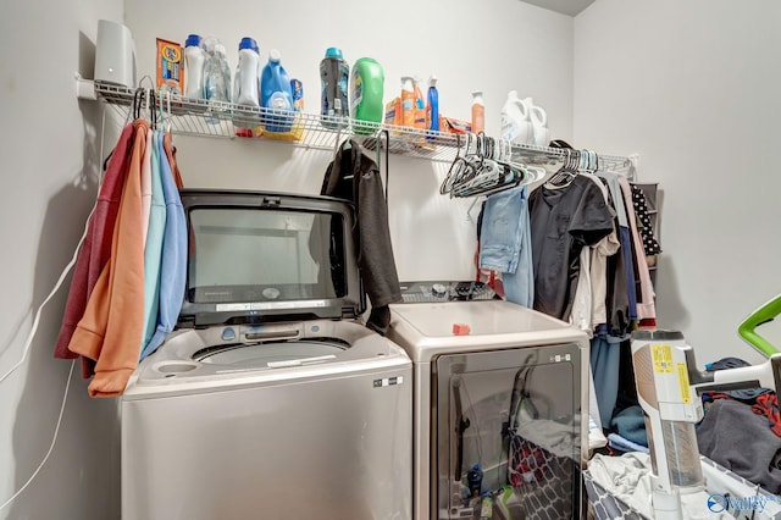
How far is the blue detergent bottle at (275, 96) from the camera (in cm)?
129.3
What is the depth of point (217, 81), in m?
1.261
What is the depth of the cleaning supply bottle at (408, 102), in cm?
154.6
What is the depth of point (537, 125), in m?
1.834
